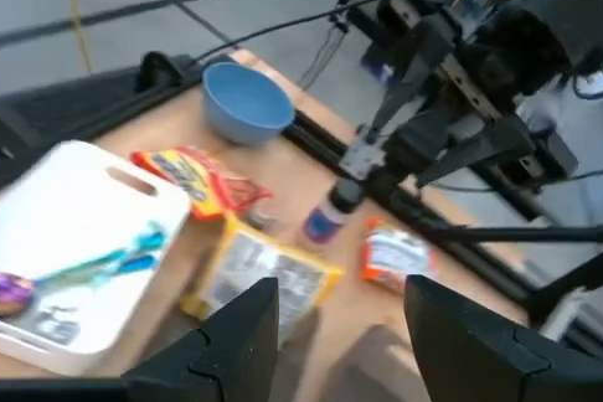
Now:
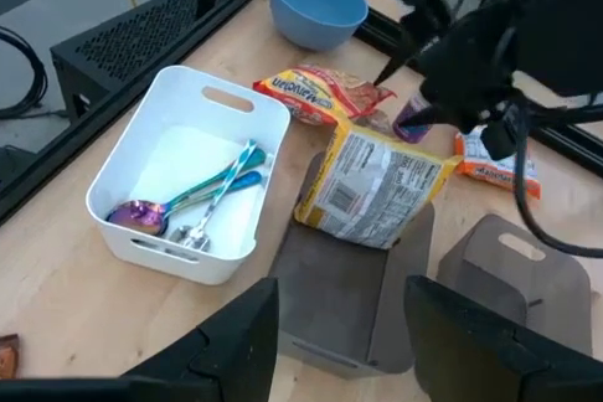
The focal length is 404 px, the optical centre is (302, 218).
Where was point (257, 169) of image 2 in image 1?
[153, 253]
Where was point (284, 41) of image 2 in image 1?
[213, 131]
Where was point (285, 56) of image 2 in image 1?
[212, 145]
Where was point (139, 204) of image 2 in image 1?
[2, 278]
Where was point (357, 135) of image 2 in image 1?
[244, 234]
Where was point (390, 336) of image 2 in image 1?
out of view
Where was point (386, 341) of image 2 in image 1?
out of view
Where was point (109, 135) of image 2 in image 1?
out of view
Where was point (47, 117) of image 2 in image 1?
out of view
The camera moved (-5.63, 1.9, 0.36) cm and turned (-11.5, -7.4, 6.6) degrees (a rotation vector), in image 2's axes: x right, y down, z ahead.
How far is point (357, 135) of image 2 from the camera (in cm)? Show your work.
In image 1: (244, 234)
Lens distortion: small
Without the rotation = (244, 234) rotated by (11.5, 7.4, -6.6) degrees = (294, 156)
Shift in x = 294 - 357 = -63 px
Pixels from centre = 294 - 302 = -8 px
Depth = (focal length * move right - pixels from centre * move ahead) / shift = (404 * (-5.63) - (-8) * 0.36) / (-63) = (-2274.52 - (-2.88)) / (-63) = -2271.64 / (-63) = 36.1 cm
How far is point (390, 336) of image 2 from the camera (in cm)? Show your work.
In image 1: out of view, so can't triangulate
Depth by eye ≈ 41.7 cm
